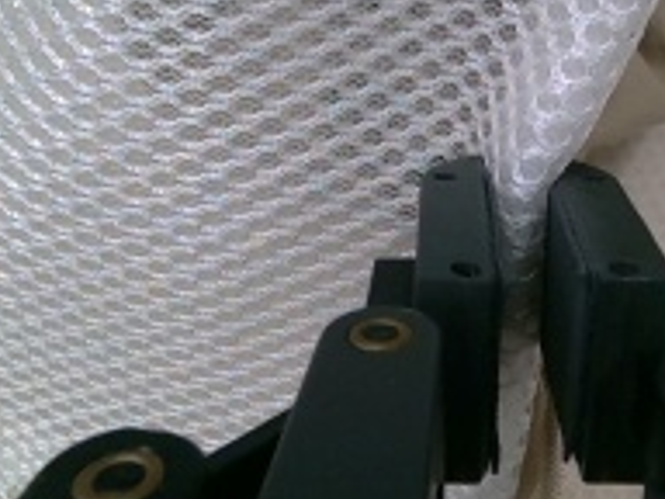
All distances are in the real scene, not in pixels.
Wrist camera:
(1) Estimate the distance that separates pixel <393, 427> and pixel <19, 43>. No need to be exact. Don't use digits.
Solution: One hundred millimetres.
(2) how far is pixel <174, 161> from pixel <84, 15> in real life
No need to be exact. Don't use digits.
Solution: Twenty-six millimetres.
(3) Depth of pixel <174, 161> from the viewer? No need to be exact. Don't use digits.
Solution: One hundred twenty-nine millimetres.
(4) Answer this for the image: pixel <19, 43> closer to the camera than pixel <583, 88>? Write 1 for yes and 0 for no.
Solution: 0
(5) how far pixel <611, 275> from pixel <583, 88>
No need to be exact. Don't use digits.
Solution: Thirty-seven millimetres.
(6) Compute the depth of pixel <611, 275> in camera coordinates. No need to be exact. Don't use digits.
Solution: Seventy-six millimetres.
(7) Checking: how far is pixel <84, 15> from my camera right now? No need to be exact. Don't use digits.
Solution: One hundred twenty-four millimetres.
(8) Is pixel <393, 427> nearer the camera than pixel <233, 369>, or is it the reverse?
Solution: Pixel <393, 427>.
